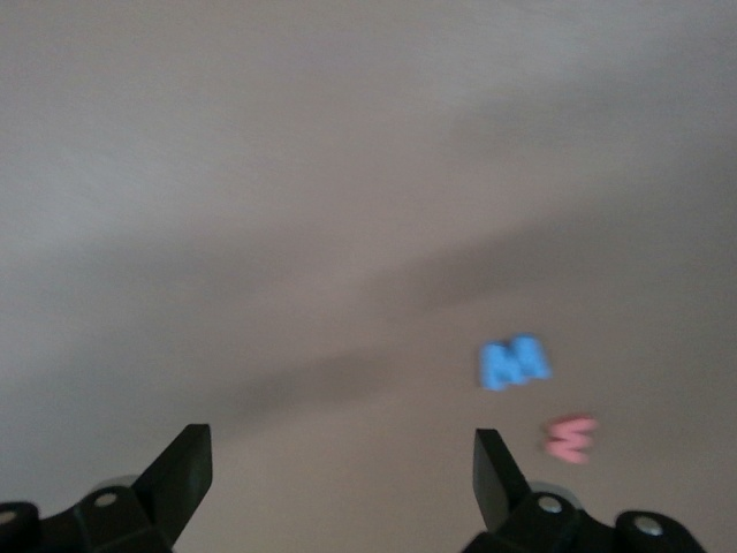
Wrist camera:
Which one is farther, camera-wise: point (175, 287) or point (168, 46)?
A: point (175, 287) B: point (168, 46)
A

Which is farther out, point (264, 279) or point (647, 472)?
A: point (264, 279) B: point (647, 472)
B

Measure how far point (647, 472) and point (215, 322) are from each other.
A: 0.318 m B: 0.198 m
A

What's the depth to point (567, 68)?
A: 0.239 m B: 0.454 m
A

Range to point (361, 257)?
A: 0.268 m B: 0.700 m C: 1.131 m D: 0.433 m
A

